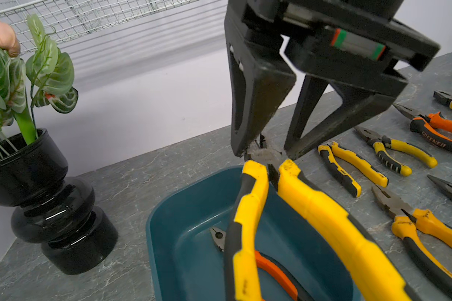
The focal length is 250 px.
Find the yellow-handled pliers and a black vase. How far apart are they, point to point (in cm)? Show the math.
Yellow-handled pliers: pixel (379, 142), depth ≈ 41.7 cm
Black vase: pixel (56, 219), depth ≈ 32.6 cm
Gap across the image ≈ 48.6 cm
Depth gap = 41.7 - 32.6 = 9.1 cm
Distance = √(gap across the image² + depth gap²) = √(48.6² + 9.1²) = 49.4 cm
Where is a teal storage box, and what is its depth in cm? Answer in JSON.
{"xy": [185, 255], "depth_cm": 34.3}
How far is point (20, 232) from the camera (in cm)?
32.1
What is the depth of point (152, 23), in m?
0.528
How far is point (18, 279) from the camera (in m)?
0.393
